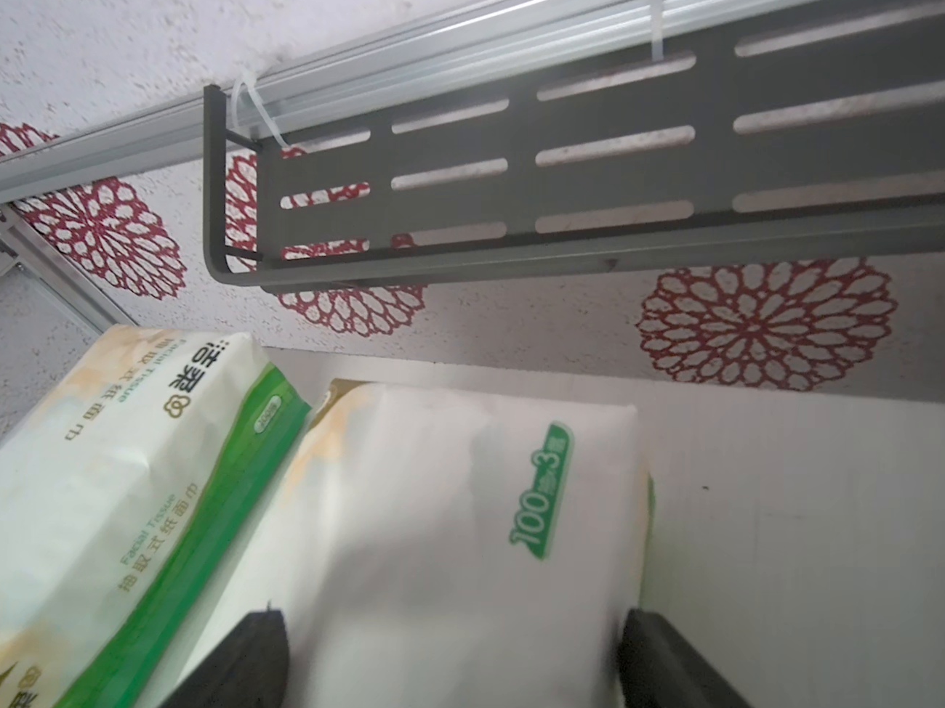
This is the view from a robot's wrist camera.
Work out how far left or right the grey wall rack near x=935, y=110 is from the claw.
Centering the tool tip on the grey wall rack near x=935, y=110 calls for a sideways translation of 184 millimetres right.
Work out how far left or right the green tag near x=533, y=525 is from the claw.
Centering the tool tip on the green tag near x=533, y=525 calls for a sideways translation of 16 millimetres right.
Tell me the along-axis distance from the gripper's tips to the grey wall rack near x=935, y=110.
The approach depth from the fingertips to the grey wall rack near x=935, y=110 is about 146 millimetres.
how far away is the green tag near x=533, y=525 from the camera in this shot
The green tag near x=533, y=525 is at a depth of 99 millimetres.
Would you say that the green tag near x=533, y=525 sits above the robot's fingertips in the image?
Yes.
